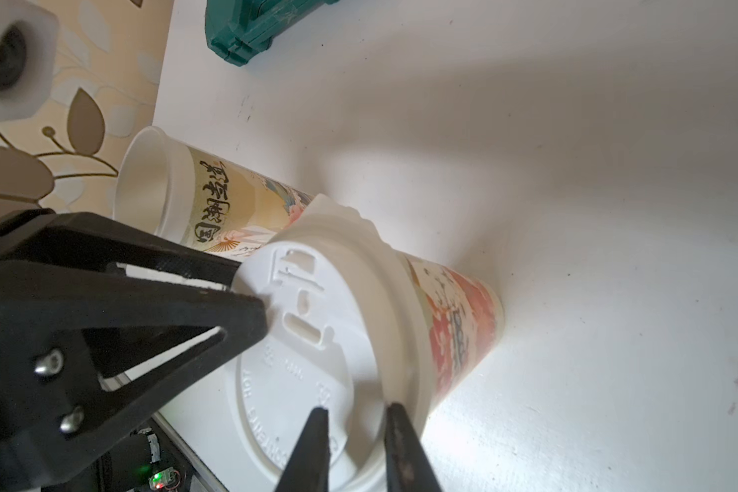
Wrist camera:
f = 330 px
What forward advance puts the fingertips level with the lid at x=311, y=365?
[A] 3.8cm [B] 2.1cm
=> [B] 2.1cm
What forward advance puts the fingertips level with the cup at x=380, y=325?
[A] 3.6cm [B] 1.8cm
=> [B] 1.8cm
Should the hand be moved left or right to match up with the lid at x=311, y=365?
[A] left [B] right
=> [A] left
